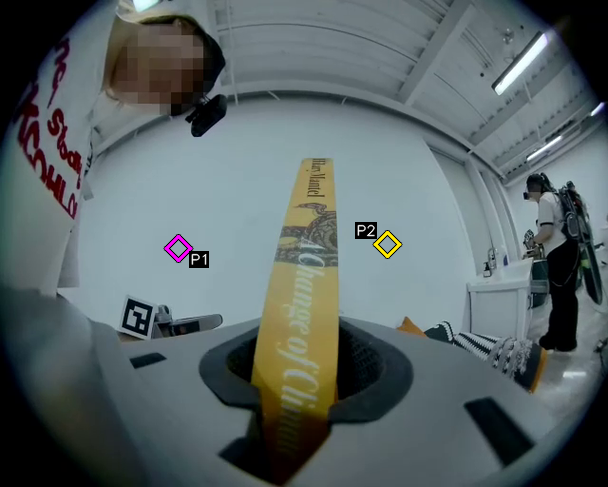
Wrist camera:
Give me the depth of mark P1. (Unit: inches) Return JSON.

{"estimate_in": 25.2}

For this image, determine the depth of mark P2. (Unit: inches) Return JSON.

{"estimate_in": 31.3}

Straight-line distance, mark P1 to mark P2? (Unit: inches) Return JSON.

{"estimate_in": 47.1}

